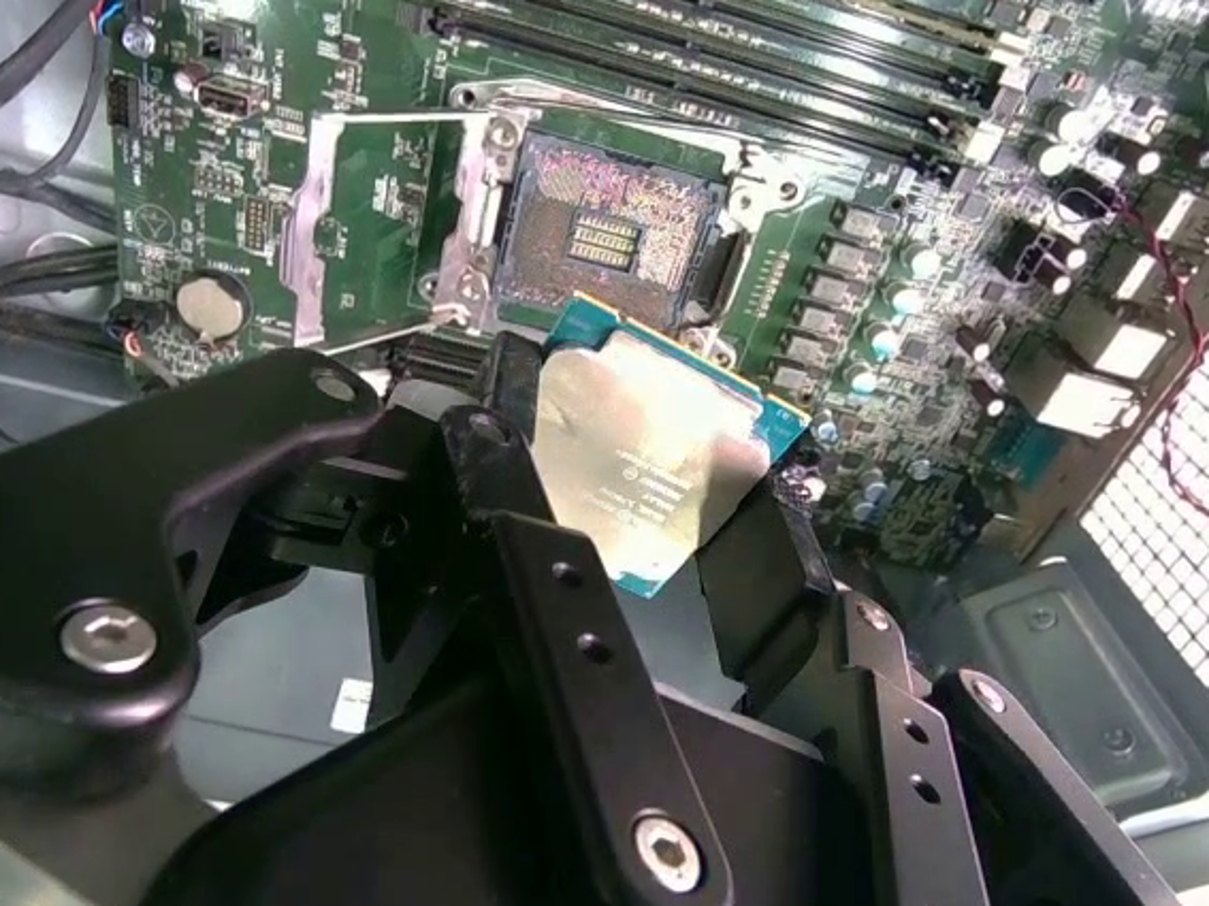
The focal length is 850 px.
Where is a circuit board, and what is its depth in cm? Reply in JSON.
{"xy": [849, 186], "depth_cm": 24.1}
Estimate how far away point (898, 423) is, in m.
0.286
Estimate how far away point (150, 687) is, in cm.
6.1
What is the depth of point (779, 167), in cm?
23.7
